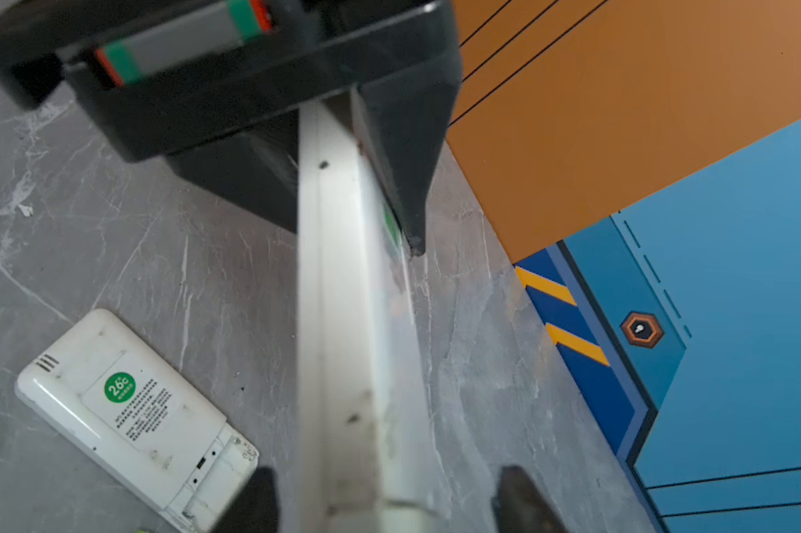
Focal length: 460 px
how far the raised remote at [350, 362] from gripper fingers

About 0.032 m.

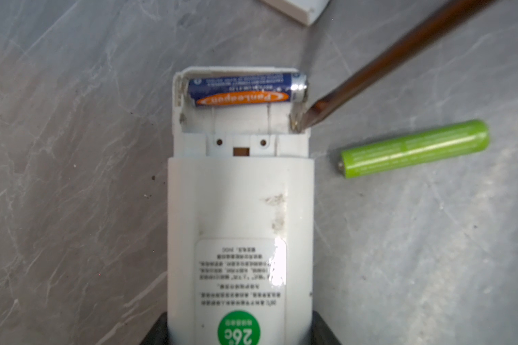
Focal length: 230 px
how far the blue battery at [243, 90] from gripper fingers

About 0.088 m.

